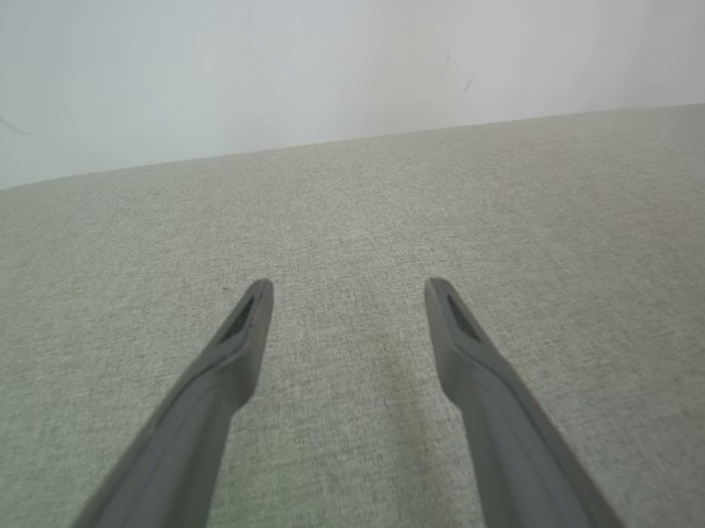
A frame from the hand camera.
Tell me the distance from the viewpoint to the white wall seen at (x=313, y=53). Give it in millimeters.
444 millimeters
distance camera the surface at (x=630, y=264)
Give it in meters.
0.174 meters
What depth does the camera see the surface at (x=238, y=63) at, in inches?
17.0 inches
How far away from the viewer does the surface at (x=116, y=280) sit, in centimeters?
17.9 centimeters
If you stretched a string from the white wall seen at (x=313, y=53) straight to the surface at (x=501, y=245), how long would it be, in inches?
14.5 inches
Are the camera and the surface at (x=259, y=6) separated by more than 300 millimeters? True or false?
true
